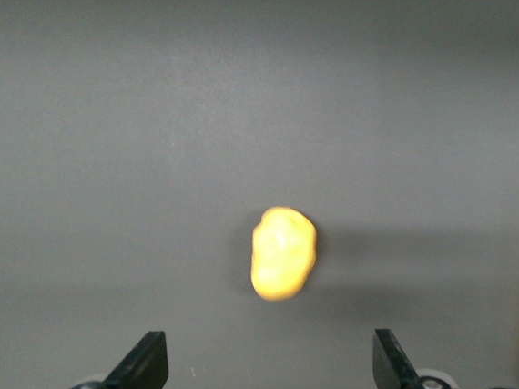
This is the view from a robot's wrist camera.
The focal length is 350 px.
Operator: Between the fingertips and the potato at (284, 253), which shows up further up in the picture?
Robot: The potato at (284, 253).
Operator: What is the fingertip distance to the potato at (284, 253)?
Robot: 7.0 in.
